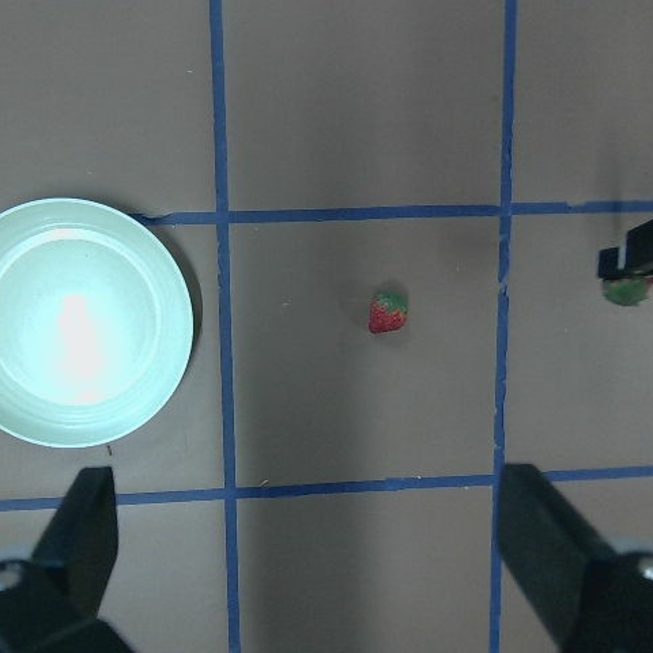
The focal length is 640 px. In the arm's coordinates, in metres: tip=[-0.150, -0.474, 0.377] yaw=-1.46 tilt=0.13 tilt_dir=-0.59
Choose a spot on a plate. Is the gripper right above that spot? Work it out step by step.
Plate: pixel (65, 305)
Spot straight below the gripper: (245, 324)
Error right in the image ≈ -0.145 m
Error up in the image ≈ 0.020 m
Image right, in the arm's axes = (cos(yaw), sin(yaw)) = (cos(-1.46), sin(-1.46)) = (0.111, -0.994)
Image up, in the arm's axes = (-sin(yaw), cos(yaw)) = (0.994, 0.111)
Move = error right * image right + error up * image up = -0.145 * (0.111, -0.994) + 0.020 * (0.994, 0.111) = (0.004, 0.146) m
New position = tip + move = (-0.150, -0.474) + (0.004, 0.146) = (-0.146, -0.328) m
Distance to move = sqrt(0.004^2 + 0.146^2) = 0.146 m
Lined up (within 0.02 m)? 0.146 >= 0.02, so no
